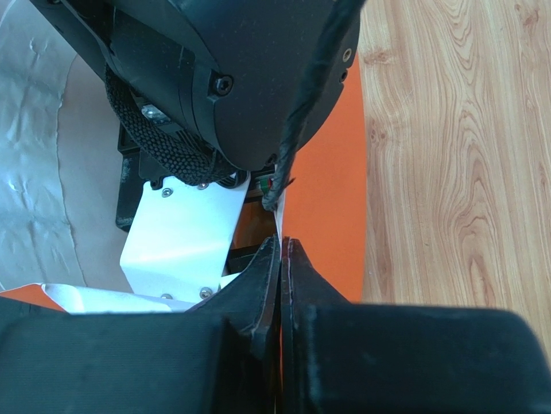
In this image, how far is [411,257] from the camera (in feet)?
1.240

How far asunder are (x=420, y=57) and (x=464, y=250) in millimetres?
218

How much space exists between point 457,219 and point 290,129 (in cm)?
33.1

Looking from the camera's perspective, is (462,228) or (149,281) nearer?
(149,281)

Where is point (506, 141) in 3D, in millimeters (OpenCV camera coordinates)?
(249, -71, 392)

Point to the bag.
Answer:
(322, 190)

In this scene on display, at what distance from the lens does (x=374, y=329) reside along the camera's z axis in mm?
33

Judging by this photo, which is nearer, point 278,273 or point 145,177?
point 278,273

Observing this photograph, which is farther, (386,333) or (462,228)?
(462,228)

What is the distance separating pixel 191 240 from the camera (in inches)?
7.36

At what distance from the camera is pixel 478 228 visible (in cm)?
37.9

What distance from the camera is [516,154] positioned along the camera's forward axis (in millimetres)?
389

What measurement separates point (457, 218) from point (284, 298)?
349 mm

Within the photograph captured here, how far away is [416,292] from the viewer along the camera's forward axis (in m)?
0.372

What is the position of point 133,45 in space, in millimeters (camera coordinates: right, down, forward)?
(-42, -48, 108)

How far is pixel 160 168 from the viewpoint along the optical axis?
0.208 m

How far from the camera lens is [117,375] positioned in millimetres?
31

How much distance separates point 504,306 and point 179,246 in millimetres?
340
